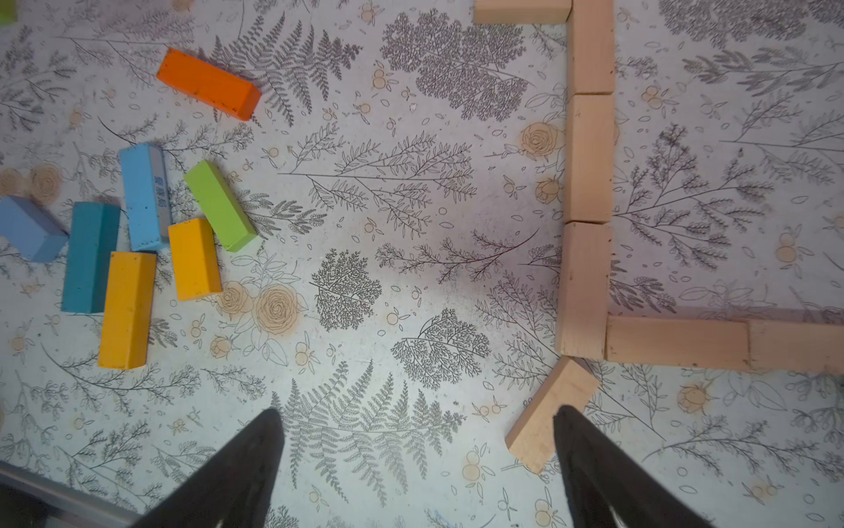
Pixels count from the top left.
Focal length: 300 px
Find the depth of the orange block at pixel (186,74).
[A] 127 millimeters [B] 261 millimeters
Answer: [B] 261 millimeters
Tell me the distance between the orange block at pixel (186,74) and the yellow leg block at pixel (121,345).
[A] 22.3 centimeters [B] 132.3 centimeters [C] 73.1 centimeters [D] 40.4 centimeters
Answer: [A] 22.3 centimeters
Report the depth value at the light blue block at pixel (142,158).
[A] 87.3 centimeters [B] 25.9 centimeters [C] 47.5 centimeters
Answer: [B] 25.9 centimeters
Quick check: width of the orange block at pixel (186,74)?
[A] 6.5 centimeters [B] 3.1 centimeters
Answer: [B] 3.1 centimeters
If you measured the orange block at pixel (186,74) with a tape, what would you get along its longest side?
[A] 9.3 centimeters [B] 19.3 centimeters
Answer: [A] 9.3 centimeters
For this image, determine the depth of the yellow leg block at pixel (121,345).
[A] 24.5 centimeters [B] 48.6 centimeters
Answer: [A] 24.5 centimeters
